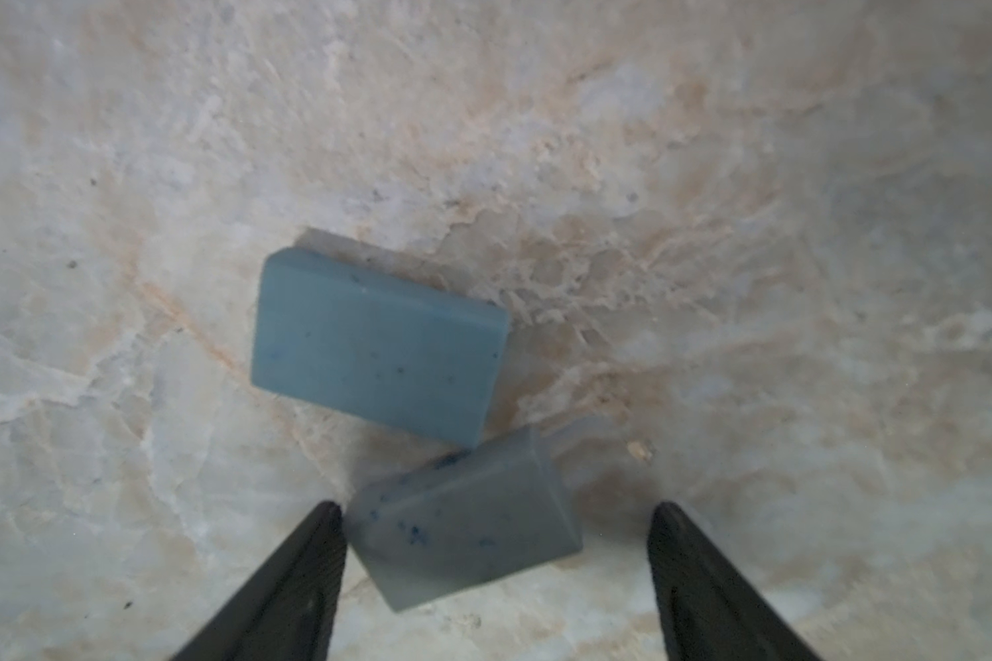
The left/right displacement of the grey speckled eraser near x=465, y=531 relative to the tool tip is 8 mm to the left.
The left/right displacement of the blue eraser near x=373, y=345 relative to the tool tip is 24 mm to the left.
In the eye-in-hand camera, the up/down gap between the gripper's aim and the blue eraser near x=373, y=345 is 41 mm up.
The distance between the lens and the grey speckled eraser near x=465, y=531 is 91 mm.
